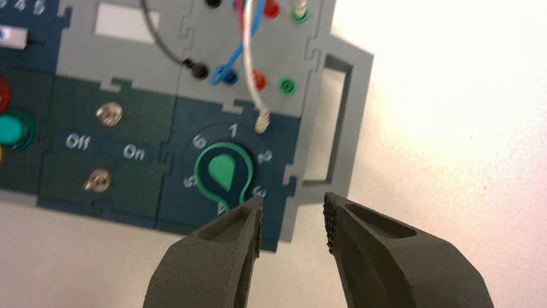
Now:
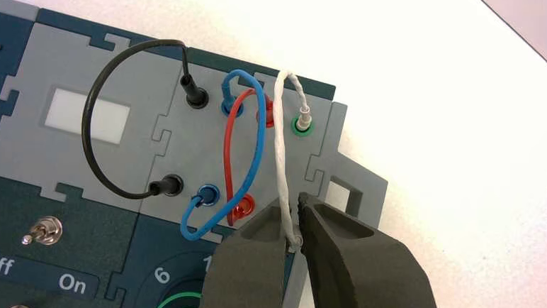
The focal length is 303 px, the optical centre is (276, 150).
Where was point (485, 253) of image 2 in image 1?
[471, 133]
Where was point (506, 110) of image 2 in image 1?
[492, 2]
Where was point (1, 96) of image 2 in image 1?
[59, 14]
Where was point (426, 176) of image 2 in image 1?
[417, 69]
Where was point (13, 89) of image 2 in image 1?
[66, 6]
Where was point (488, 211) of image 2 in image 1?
[474, 96]
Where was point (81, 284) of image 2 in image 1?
[140, 152]
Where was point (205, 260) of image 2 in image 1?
[230, 128]
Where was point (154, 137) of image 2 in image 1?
[182, 35]
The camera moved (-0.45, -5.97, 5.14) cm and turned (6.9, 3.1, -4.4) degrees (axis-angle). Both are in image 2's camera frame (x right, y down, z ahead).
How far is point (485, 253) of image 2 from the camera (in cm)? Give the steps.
In image 1: (471, 133)
Lens distortion: small
With the camera's turn undone = (471, 133) rotated by (-6.9, -3.1, 4.4) degrees = (449, 183)
Parallax in y = 183 − 253 = -70 px
Pixels from centre = 183 − 150 = 33 px
Depth = (focal length × move down − pixels from centre × move ahead) / parallax = (303 × (-5.97) − 33 × 5.14) / (-70) = (-1808.91 − 169.62) / (-70) = -1978.53 / (-70) = 28.3 cm
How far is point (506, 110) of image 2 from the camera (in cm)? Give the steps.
In image 1: (492, 2)
Lens distortion: small
With the camera's turn undone = (492, 2) rotated by (-6.9, -3.1, 4.4) degrees = (468, 64)
Parallax in y = 64 − 110 = -46 px
Pixels from centre = 64 − 150 = -86 px
Depth = (focal length × move down − pixels from centre × move ahead) / parallax = (303 × (-5.97) − (-86) × 5.14) / (-46) = (-1808.91 − (-442.04)) / (-46) = -1366.87 / (-46) = 29.7 cm
